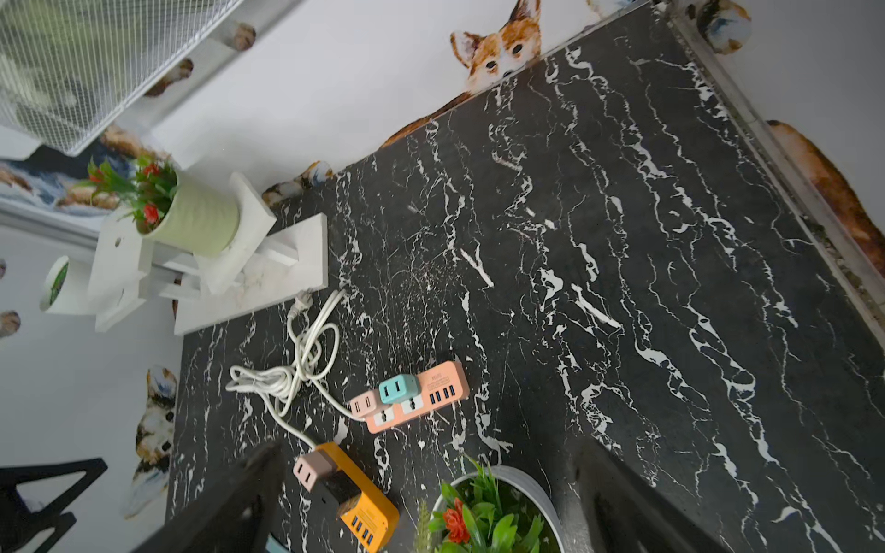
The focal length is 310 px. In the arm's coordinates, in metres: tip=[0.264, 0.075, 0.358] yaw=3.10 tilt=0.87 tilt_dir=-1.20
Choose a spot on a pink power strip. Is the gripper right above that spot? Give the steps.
Pink power strip: at (440, 381)
Where the gripper would land: (548, 406)
Offset right in the image: about -0.136 m
Offset up in the image: about 0.028 m
Image right, in the arm's axes = (cos(yaw), sin(yaw)) = (cos(3.10), sin(3.10)) = (-0.999, 0.042)
Image up, in the arm's axes = (-sin(yaw), cos(yaw)) = (-0.042, -0.999)
Move = offset right * image right + offset up * image up = -0.136 * (-0.999, 0.042) + 0.028 * (-0.042, -0.999) = (0.135, -0.034) m
New position = tip + move = (0.264, 0.075) + (0.135, -0.034) = (0.399, 0.041) m
Distance to move = sqrt(0.135^2 + (-0.034)^2) = 0.139 m
Lined up (within 0.02 m)? 0.139 >= 0.02, so no
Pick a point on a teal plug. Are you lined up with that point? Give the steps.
Teal plug: at (398, 388)
Where the gripper would land: (548, 406)
Offset right in the image: about -0.179 m
Offset up in the image: about 0.019 m
Image right, in the arm's axes = (cos(yaw), sin(yaw)) = (cos(3.10), sin(3.10)) = (-0.999, 0.042)
Image up, in the arm's axes = (-sin(yaw), cos(yaw)) = (-0.042, -0.999)
Move = offset right * image right + offset up * image up = -0.179 * (-0.999, 0.042) + 0.019 * (-0.042, -0.999) = (0.178, -0.026) m
New position = tip + move = (0.264, 0.075) + (0.178, -0.026) = (0.442, 0.049) m
Distance to move = sqrt(0.178^2 + (-0.026)^2) = 0.180 m
Lined up (within 0.02 m)? 0.180 >= 0.02, so no
